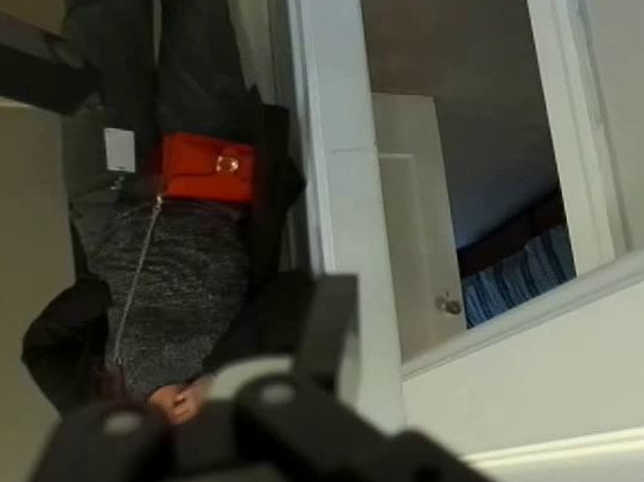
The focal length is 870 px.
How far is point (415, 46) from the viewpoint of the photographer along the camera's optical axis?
3.160 metres

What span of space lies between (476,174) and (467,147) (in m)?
0.374

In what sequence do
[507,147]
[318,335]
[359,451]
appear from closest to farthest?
[359,451] → [318,335] → [507,147]

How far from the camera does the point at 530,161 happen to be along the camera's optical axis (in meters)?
4.459

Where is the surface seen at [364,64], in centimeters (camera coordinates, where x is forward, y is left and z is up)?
(190.2, -9.5, 38.9)

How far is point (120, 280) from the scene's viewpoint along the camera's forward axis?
1.745 m

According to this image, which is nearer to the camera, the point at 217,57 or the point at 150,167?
the point at 150,167

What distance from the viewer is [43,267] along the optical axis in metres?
3.051

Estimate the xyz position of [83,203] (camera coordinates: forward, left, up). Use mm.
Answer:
(1794, 465, 77)

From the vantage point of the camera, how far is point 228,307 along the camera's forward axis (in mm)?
1741

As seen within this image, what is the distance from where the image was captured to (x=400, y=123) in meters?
3.472

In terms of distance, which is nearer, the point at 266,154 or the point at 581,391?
the point at 581,391

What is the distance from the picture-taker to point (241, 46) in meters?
2.200

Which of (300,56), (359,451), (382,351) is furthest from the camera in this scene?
(300,56)

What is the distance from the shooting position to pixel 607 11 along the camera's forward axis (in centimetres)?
83.3

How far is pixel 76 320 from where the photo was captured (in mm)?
1804

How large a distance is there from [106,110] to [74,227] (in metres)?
0.247

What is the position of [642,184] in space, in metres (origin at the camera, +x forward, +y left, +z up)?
(0.789, -0.302, 0.053)

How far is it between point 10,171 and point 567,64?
2599 mm

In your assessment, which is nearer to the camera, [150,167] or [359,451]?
[359,451]

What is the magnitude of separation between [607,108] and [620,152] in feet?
0.161

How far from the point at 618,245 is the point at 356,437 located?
2.503ft

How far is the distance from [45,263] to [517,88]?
77.64 inches
